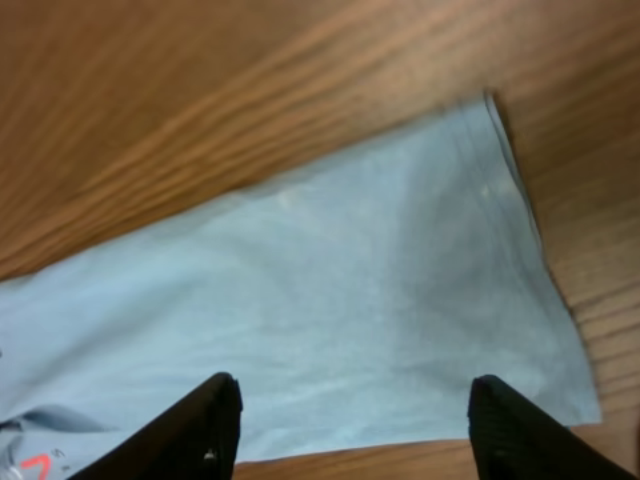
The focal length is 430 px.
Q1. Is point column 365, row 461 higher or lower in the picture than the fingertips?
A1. lower

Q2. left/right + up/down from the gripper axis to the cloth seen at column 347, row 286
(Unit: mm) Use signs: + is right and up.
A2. -4, -44

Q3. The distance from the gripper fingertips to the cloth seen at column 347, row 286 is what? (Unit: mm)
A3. 129

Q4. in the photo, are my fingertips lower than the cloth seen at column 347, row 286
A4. yes

